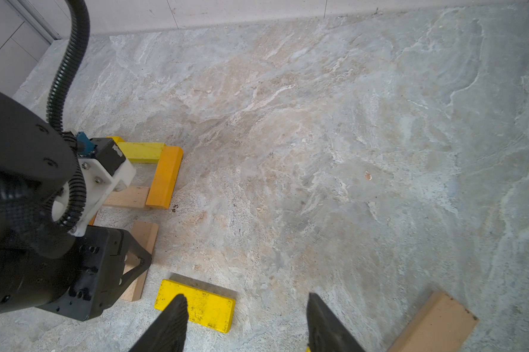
Compared with the fingertips, the screwed white bracket sits off to the side by 13.4 centimeters to the left.
From the hand's current position, the yellow block is to the left.
Along the tool axis, the screwed white bracket sits beyond the tool tip by 11.3 centimeters.
For the fingertips to be even with the yellow block, the arm must advance 8.4 centimeters.
